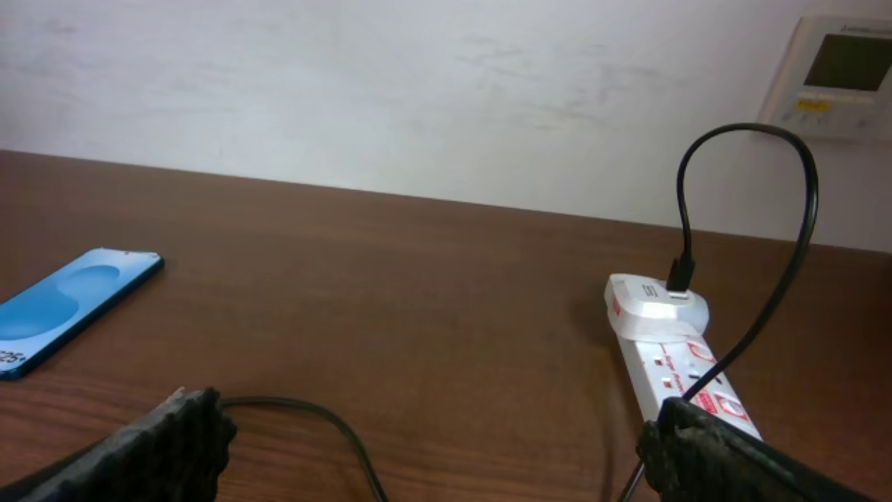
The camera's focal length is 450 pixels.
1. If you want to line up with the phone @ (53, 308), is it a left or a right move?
Relative to my fingers, the phone @ (53, 308) is on my left.
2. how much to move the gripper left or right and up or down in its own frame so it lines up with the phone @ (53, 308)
To line the gripper up with the phone @ (53, 308) in its own frame, it should move 12.1 inches to the left and 4.6 inches down.
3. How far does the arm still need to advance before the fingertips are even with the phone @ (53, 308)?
To be level with the phone @ (53, 308), the gripper must still advance 8.9 inches.
